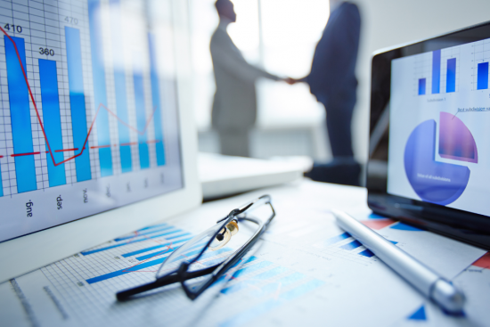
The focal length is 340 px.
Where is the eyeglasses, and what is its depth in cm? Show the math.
Position in the image: (210, 250)
Opposite edges: (119, 300), (273, 208)
Size in pixels = √((273 - 119)² + (300 - 208)²) = 179 px
True size ≈ 12.4 cm
Depth = focal length × true size / size in pixels = 340 × 12.4 / 179 = 23.6 cm
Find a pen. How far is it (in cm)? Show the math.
Position in the image: (404, 265)
Opposite edges: (331, 211), (461, 307)
Size in pixels = √((461 - 331)² + (307 - 211)²) = 162 px
True size ≈ 9.2 cm
Depth = focal length × true size / size in pixels = 340 × 9.2 / 162 = 19.3 cm
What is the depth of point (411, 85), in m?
0.271
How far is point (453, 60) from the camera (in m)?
0.242
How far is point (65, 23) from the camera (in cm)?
23.2
